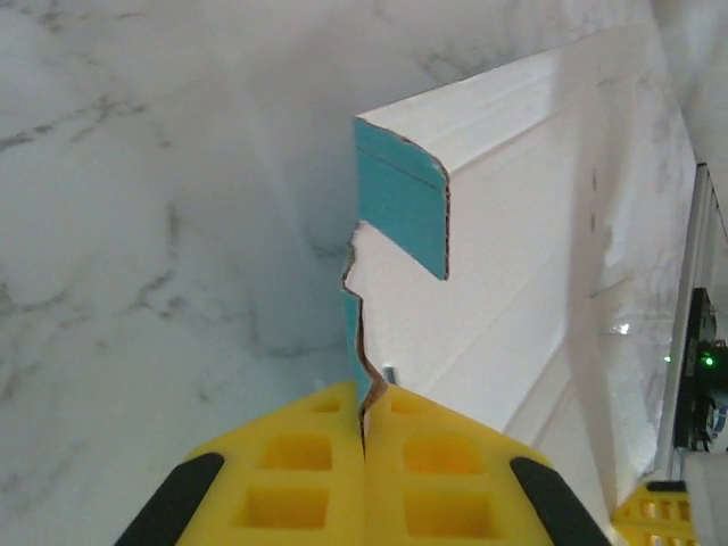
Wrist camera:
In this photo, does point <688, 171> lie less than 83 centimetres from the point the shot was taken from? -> yes
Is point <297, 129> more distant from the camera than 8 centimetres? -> yes
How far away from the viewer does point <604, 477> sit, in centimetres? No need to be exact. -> 29
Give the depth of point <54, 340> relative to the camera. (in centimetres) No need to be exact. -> 9
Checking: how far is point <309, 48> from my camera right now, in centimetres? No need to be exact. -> 15
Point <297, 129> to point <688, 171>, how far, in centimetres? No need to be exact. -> 58
